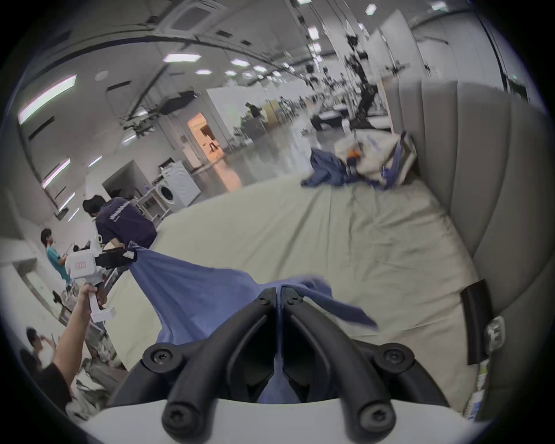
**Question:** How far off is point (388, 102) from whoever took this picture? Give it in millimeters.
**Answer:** 479

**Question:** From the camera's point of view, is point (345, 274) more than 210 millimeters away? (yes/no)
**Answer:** yes

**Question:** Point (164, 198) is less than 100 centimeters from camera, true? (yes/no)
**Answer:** no

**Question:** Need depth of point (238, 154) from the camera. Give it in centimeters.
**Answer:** 523.9

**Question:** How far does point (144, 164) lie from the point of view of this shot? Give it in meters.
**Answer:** 5.247

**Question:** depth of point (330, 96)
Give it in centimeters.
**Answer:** 278.7

